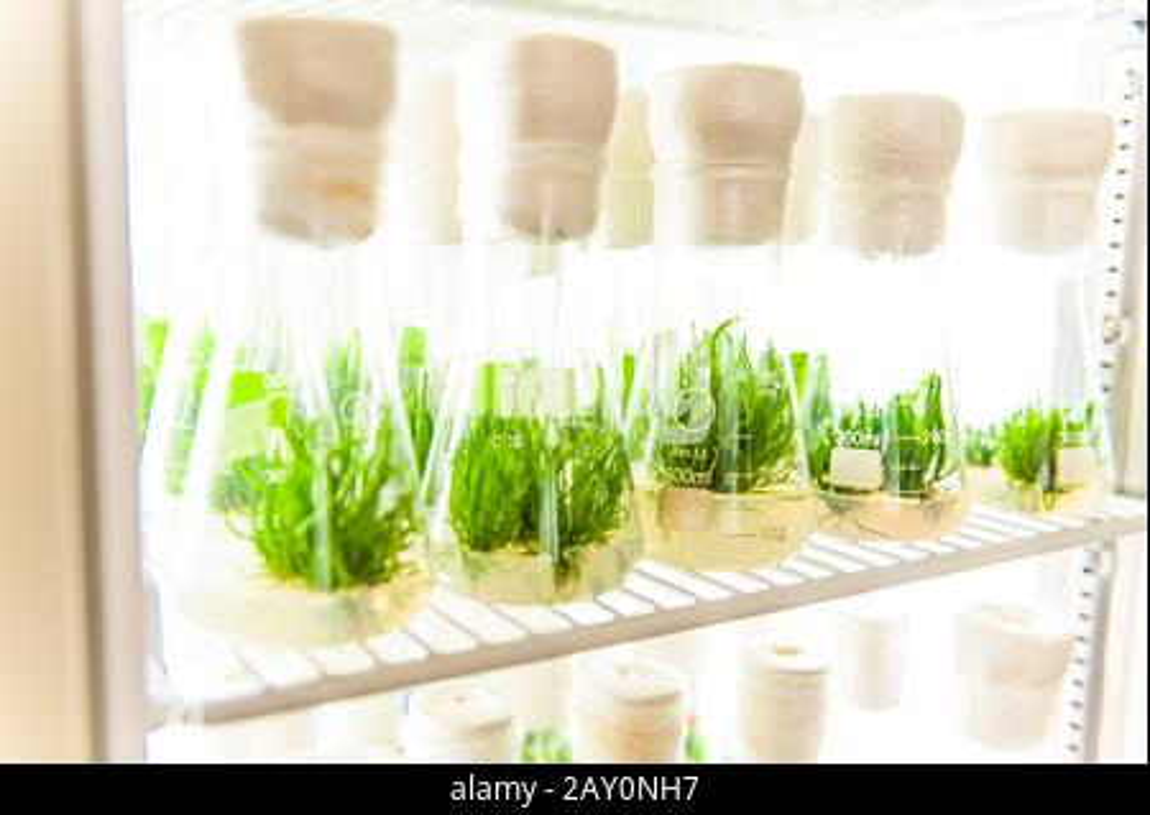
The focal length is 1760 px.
(1) What's your best estimate of how long the white plastic cap @ (x=318, y=123) is, in centimetres? A rough figure will do.
Solution: About 7 cm, I think.
(2) What's the actual width across the white plastic cap @ (x=318, y=123), in centimetres? A rough figure will do.
Solution: About 4 cm across.
(3) Give me the width of the clump of green plant @ (x=328, y=486), please. Answer in centimetres. A rough figure will do.
Solution: It's about 7 cm across.
(4) What's your best estimate of how long the glass flask @ (x=302, y=371) is, in centimetres? A rough figure will do.
Solution: It's 21 cm long.
(5) Measure the straight-line distance from the white plastic cap @ (x=318, y=123) to the clump of green plant @ (x=328, y=486). Answer in centimetres. A rough figure will do.
Solution: About 12 cm apart.
